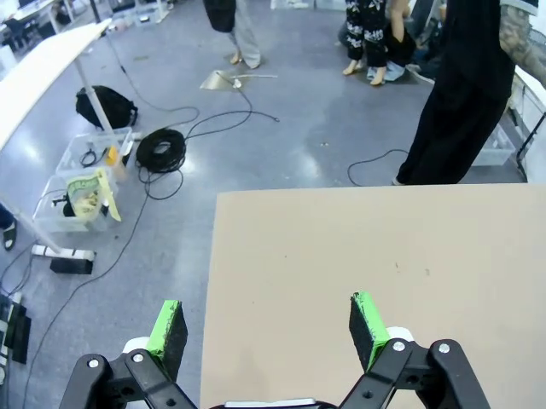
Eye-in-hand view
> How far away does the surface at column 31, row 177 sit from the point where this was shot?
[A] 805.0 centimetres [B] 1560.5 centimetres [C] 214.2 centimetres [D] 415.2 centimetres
C
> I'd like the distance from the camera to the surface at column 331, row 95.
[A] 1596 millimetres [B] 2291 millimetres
B
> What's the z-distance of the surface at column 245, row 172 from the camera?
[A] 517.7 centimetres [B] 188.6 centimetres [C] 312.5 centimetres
B
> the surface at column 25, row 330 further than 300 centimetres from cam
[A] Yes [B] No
B
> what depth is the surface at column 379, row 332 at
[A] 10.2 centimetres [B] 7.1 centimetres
A
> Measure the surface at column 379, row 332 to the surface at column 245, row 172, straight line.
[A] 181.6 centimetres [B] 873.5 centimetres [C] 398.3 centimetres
A
